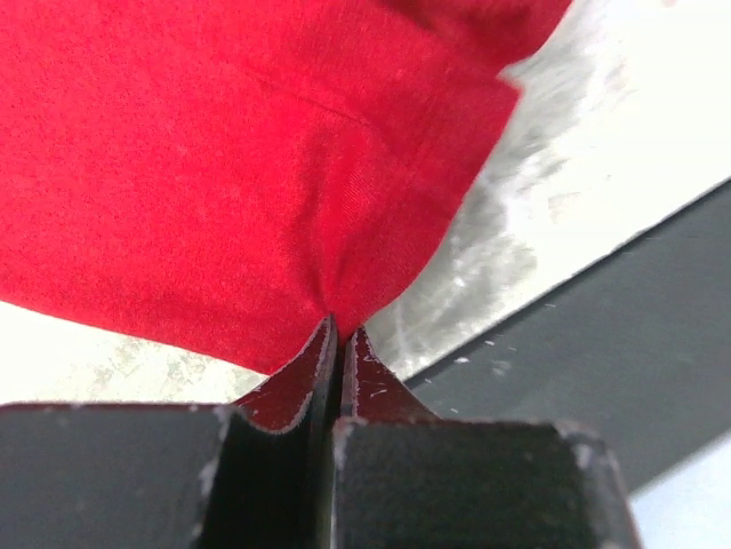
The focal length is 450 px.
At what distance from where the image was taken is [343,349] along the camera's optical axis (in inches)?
4.65

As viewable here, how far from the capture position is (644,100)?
16.1cm

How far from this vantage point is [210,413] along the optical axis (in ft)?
0.113

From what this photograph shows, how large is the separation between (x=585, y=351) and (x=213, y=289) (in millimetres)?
152

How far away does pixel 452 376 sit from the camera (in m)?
0.181

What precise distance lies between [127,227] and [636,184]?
185 mm

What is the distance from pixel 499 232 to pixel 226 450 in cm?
14.8

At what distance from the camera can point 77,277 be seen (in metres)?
0.146

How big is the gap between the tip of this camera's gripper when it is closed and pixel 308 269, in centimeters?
2.4

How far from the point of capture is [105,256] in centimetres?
14.6

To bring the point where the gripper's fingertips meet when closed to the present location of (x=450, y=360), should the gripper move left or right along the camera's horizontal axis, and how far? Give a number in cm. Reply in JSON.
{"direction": "right", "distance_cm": 4.1}

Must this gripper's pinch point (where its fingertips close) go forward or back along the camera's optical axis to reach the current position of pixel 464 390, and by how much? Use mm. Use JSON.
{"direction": "forward", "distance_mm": 35}

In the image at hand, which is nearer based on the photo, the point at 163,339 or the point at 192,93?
the point at 192,93

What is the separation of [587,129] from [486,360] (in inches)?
3.75

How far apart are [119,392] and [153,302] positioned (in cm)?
4.0

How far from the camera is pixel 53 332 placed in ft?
0.499

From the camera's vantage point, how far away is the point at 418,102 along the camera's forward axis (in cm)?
14.4

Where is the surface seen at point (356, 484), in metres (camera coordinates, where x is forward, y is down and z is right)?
(0.030, 0.014, 0.000)

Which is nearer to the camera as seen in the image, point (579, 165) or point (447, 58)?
point (447, 58)

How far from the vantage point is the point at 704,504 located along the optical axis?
0.226m

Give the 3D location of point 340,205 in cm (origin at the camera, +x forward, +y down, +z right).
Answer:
(14.7, -2.4, -0.8)

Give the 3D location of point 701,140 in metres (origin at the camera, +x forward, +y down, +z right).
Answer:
(0.169, -0.053, 0.130)

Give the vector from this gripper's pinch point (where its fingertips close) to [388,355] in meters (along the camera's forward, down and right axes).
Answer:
(0.026, 0.013, 0.016)

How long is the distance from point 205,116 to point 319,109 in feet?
0.116
